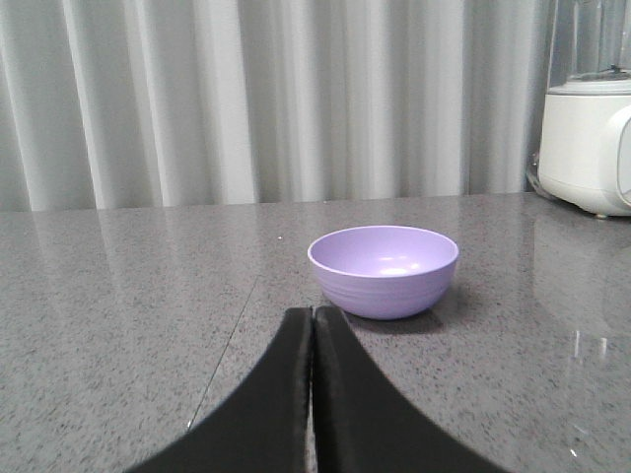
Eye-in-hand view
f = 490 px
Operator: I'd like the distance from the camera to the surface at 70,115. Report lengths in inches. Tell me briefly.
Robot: Measured from the camera, the surface at 70,115 is 34.9 inches away.
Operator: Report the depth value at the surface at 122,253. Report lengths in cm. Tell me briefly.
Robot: In camera coordinates, the surface at 122,253 has a depth of 64.3 centimeters.
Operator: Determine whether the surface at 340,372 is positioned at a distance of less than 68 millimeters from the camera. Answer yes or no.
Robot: no
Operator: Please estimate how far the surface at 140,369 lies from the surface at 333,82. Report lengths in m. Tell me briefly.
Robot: Measured point to point, the surface at 140,369 and the surface at 333,82 are 0.593 meters apart.
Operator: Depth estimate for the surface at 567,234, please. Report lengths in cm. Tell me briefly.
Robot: The surface at 567,234 has a depth from the camera of 61.5 centimeters.
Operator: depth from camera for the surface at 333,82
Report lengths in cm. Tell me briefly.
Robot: The surface at 333,82 is at a depth of 82.8 centimeters.
